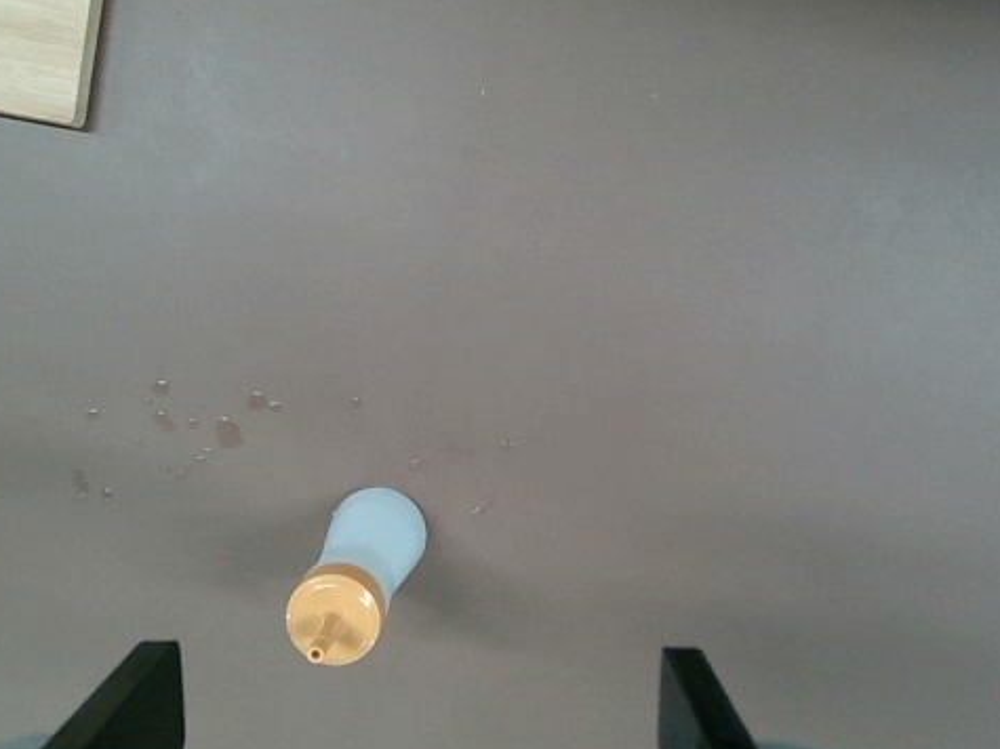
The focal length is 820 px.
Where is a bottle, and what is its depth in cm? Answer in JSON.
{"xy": [375, 537], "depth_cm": 52.4}
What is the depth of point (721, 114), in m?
0.565
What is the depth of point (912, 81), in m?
0.556
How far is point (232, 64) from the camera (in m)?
0.576
